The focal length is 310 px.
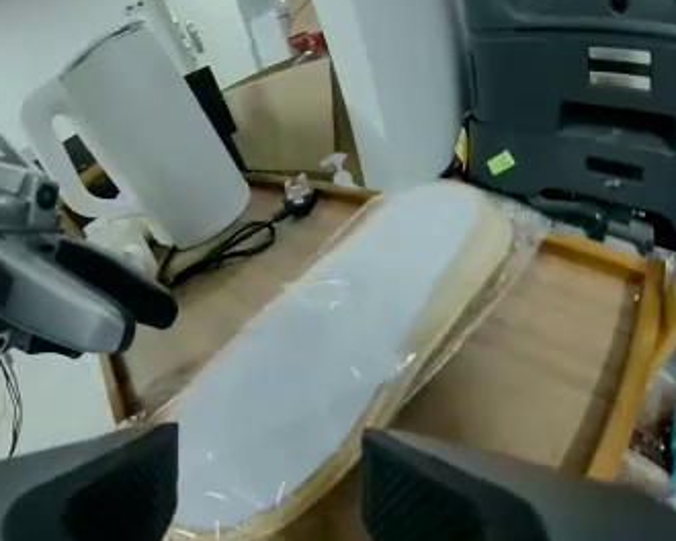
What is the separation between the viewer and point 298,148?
77.6 centimetres

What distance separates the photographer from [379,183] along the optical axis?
0.748 metres

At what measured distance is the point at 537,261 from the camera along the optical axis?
0.194 m

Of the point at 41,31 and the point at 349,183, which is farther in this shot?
the point at 41,31

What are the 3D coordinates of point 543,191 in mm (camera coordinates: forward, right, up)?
(588, 419, 158)

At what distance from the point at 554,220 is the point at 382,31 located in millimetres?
504

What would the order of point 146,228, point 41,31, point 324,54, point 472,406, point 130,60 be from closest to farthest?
point 472,406, point 130,60, point 146,228, point 324,54, point 41,31

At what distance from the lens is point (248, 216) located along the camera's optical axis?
1.239 ft

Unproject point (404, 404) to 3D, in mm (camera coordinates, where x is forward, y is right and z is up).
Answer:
(156, 37, -69)

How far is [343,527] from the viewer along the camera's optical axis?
0.377 feet

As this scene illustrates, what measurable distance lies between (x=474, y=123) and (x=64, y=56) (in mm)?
3084

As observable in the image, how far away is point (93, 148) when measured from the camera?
267 millimetres

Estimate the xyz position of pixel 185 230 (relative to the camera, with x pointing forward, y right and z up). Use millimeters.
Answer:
(354, -189, 52)

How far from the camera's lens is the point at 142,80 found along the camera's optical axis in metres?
0.254

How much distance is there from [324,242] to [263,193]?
0.576 ft

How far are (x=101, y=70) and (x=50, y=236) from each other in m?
0.198

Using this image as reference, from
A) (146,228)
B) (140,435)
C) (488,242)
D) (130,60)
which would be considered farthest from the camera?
(146,228)

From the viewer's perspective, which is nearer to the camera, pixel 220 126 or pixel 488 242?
pixel 488 242

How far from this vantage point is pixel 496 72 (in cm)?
51.9

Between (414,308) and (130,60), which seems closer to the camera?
(414,308)

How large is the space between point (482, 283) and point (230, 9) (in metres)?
3.691

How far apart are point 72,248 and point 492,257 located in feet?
0.893

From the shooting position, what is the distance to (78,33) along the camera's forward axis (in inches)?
65.77
